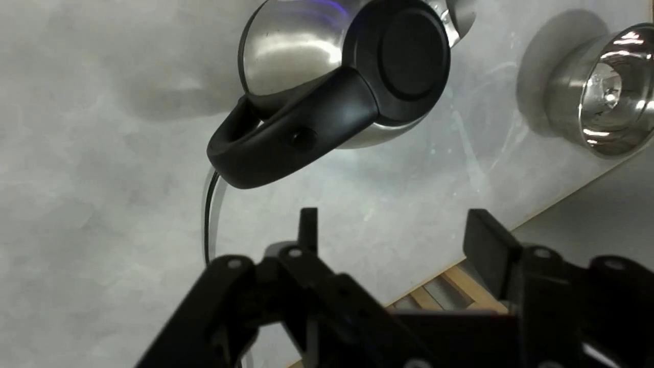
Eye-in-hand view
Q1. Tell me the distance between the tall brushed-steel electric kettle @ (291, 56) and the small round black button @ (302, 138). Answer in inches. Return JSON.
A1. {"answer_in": 3.1}

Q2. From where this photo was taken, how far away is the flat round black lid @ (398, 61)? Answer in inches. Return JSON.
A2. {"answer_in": 9.8}

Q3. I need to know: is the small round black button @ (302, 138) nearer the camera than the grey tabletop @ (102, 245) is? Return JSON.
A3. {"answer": true}

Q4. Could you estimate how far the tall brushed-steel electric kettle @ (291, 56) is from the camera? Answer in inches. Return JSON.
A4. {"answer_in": 11.0}

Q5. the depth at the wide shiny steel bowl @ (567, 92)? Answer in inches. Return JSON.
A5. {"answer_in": 20.6}

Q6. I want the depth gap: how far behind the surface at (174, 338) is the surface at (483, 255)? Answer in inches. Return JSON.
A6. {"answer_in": 2.6}

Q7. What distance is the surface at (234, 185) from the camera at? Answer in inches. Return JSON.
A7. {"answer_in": 10.5}

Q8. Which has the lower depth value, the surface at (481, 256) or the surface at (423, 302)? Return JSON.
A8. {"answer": "surface at (481, 256)"}

